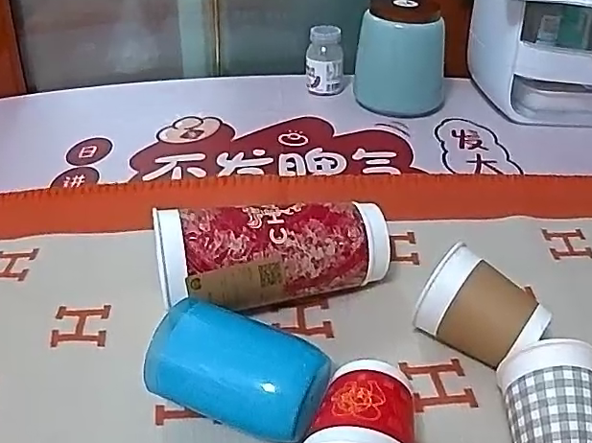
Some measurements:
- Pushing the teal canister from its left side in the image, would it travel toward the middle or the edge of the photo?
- the edge
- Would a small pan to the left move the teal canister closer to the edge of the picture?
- yes
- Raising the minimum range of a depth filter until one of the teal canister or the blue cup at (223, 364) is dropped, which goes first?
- the blue cup
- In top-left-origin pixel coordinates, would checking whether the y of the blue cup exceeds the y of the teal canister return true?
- yes
